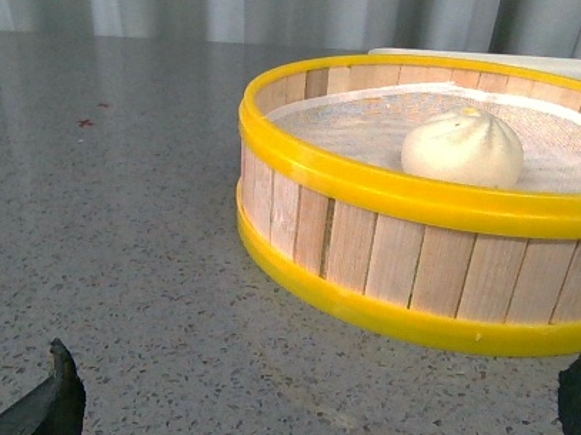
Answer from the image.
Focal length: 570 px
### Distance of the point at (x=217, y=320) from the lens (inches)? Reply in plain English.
The z-distance from the camera to the point at (x=217, y=320) is 9.1 inches.

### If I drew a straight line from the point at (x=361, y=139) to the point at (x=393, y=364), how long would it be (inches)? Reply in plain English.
The direct distance between the point at (x=361, y=139) and the point at (x=393, y=364) works out to 6.8 inches.

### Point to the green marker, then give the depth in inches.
This photo doesn't show any green marker.

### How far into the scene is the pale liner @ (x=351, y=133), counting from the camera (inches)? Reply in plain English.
Looking through the camera, the pale liner @ (x=351, y=133) is about 14.2 inches away.

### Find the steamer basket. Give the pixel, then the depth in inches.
(x=438, y=268), 8.2 inches

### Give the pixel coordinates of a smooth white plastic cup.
I can't find the smooth white plastic cup in this picture.

